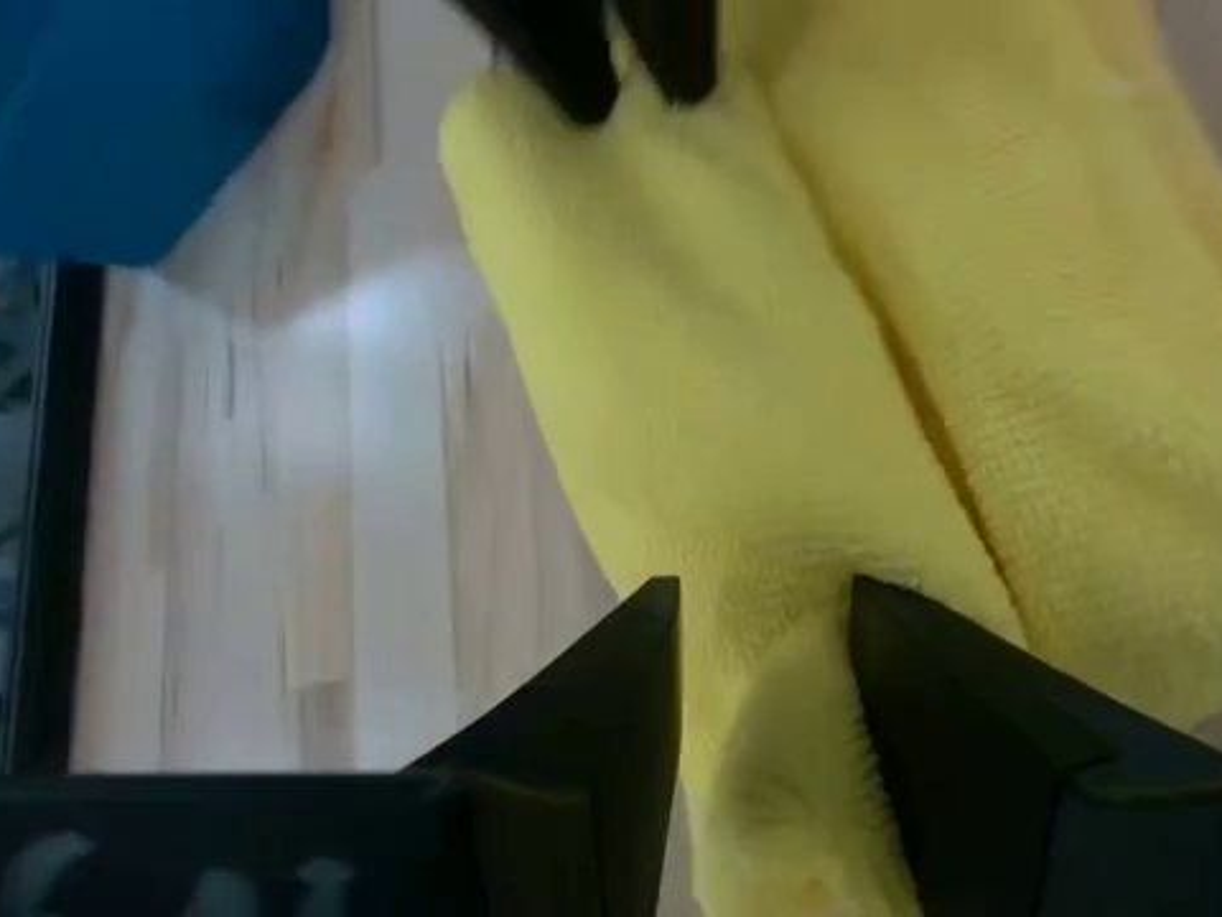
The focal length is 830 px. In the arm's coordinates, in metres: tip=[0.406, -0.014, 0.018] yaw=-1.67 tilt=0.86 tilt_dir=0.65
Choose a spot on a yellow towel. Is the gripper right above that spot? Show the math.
Yellow towel: at (772, 727)
Going straight down, the gripper lands at: (764, 610)
Offset right in the image ≈ 0.004 m
Offset up in the image ≈ -0.015 m
Image right, in the arm's axes = (cos(yaw), sin(yaw)) = (cos(-1.67), sin(-1.67)) = (-0.099, -0.995)
Image up, in the arm's axes = (-sin(yaw), cos(yaw)) = (0.995, -0.099)
Move = offset right × image right + offset up × image up = 0.004 × (-0.099, -0.995) + (-0.015) × (0.995, -0.099) = (-0.015, -0.002) m
New position = tip + move = (0.406, -0.014) + (-0.015, -0.002) = (0.391, -0.016) m
Length of the move = √((-0.015)² + (-0.002)²) = 0.015 m
Lined up (within 0.02 m)? 0.015 < 0.02, so yes
